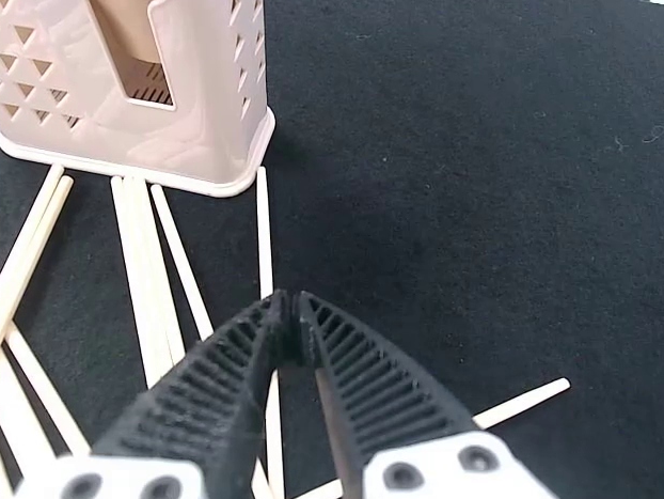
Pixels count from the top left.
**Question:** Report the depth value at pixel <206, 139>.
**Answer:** 212 millimeters

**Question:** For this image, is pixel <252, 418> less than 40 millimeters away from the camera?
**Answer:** no

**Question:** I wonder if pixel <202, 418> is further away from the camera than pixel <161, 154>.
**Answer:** no

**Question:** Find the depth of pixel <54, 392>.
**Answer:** 191 millimeters

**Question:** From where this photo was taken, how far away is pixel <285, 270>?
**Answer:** 217 millimeters

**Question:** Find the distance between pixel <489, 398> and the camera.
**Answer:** 191 millimeters

